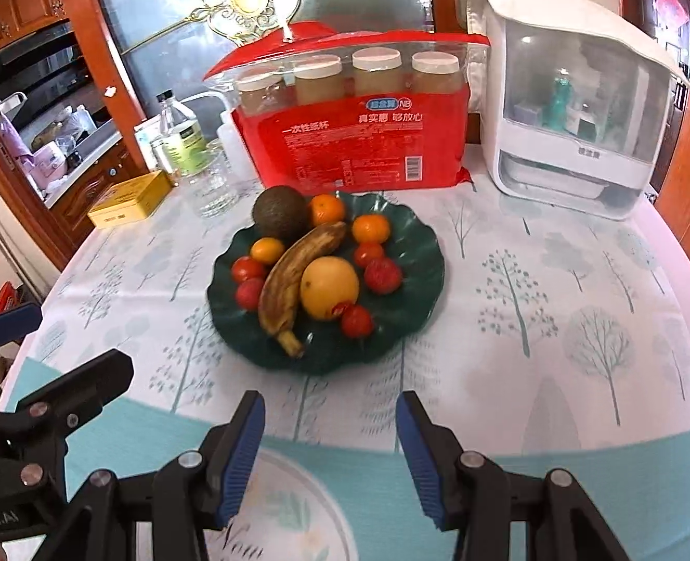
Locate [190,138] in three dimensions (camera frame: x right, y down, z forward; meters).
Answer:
(-0.270, -0.263, 0.482)

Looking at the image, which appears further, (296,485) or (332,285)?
(332,285)

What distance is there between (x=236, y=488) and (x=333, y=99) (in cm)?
36.3

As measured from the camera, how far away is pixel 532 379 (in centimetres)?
22.8

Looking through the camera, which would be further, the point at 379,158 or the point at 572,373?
the point at 379,158

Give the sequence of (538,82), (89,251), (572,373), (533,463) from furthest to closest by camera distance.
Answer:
(89,251) > (538,82) > (572,373) > (533,463)

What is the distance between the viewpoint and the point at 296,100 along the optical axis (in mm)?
327

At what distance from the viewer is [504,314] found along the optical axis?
27.5 centimetres

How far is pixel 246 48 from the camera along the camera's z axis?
0.966 feet

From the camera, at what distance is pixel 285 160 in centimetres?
38.4

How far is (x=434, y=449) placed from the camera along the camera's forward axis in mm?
79

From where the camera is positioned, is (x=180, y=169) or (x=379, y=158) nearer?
(x=379, y=158)

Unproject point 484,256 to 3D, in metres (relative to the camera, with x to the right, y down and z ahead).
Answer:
(0.153, -0.029, 0.326)

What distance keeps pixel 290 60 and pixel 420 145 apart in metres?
0.184

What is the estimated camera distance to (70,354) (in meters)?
0.317

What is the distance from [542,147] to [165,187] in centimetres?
63.9

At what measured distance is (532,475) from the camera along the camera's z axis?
0.177 meters

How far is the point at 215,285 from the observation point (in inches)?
12.45

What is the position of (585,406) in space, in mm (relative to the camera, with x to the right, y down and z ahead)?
(211, 101, 200)

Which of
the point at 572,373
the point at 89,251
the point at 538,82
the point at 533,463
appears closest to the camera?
the point at 533,463

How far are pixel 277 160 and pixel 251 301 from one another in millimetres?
200

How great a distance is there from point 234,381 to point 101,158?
5.207ft

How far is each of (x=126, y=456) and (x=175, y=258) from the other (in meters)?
0.273
